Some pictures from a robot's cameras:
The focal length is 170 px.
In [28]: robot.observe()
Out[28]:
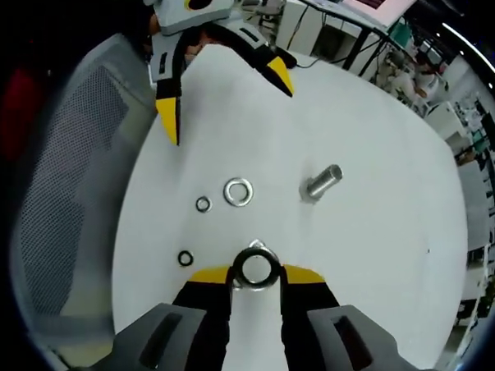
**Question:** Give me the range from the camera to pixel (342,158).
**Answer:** 0.244 metres

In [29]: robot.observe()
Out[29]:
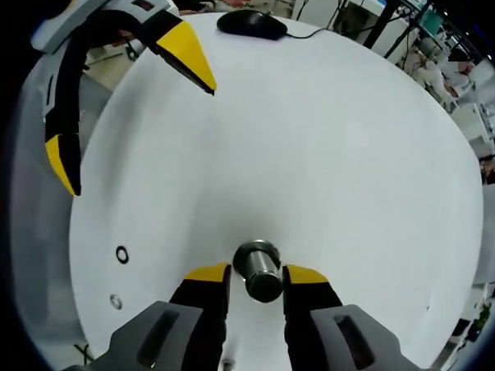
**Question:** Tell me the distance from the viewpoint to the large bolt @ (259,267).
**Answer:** 0.084 metres

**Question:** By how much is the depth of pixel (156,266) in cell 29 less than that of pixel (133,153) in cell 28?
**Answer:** 0.103 metres

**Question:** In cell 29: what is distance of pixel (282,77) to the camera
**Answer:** 0.172 metres

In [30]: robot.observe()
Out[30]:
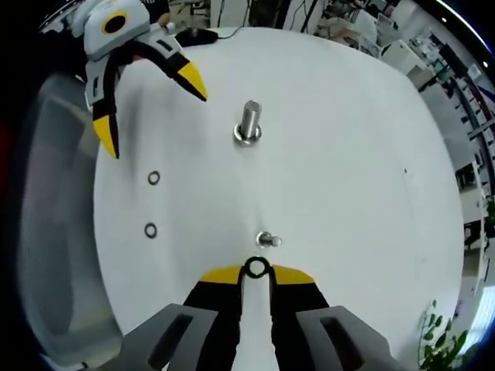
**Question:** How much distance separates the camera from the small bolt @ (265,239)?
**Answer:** 0.186 metres

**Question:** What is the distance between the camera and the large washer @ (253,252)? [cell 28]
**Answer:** 0.122 metres

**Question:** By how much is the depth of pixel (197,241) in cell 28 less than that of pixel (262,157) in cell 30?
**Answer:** 0.042 metres

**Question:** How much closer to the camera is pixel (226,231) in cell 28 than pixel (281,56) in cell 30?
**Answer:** 0.111 metres

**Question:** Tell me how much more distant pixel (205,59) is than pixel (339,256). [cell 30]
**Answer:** 0.075 metres

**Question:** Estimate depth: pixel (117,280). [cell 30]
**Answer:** 0.160 metres

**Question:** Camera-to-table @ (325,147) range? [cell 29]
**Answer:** 0.155 metres

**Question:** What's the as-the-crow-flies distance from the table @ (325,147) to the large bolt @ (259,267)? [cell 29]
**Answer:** 0.128 metres

